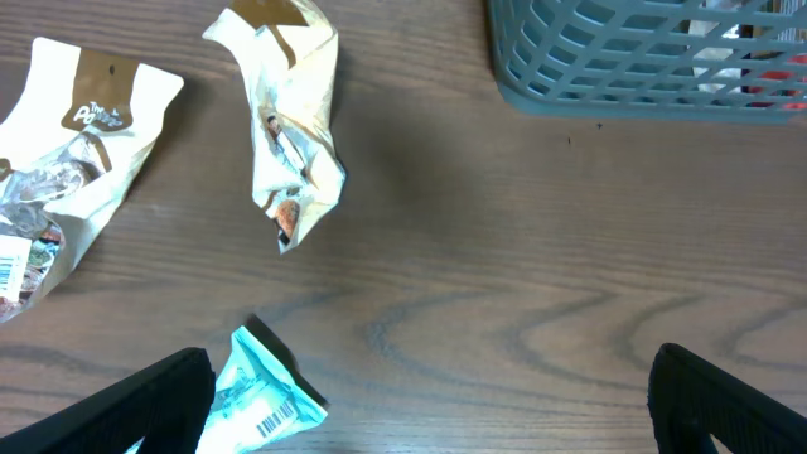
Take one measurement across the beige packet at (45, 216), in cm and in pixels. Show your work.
True size ~ 20.5 cm
Endpoints: (4, 321), (110, 56)
Size in the image = sqrt((110 - 4)**2 + (321 - 56)**2) = 285 px
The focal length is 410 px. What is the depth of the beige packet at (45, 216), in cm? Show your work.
Depth = focal length * true size / size in the image = 410 * 20.5 / 285 = 29.5 cm
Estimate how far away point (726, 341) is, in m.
0.348
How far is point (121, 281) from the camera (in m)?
0.304
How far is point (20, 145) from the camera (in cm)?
31.8
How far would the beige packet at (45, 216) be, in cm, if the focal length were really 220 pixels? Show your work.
Depth = focal length * true size / size in the image = 220 * 20.5 / 285 = 15.8 cm
